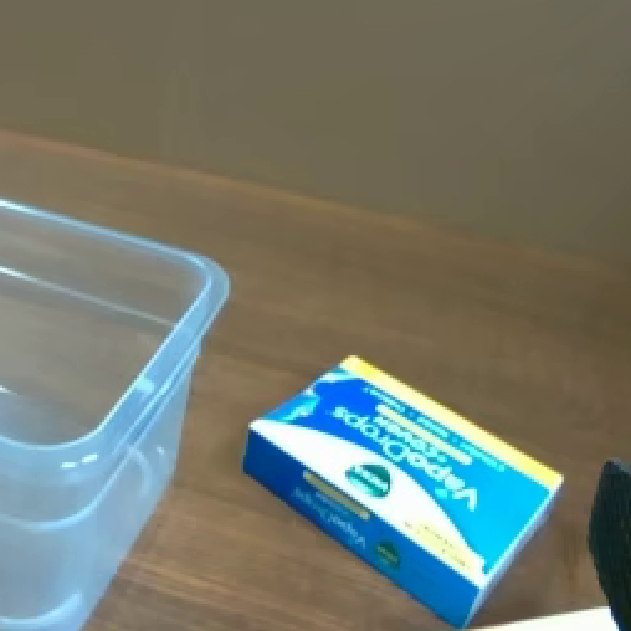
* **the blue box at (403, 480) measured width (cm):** 11.0
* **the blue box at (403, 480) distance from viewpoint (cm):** 33.1
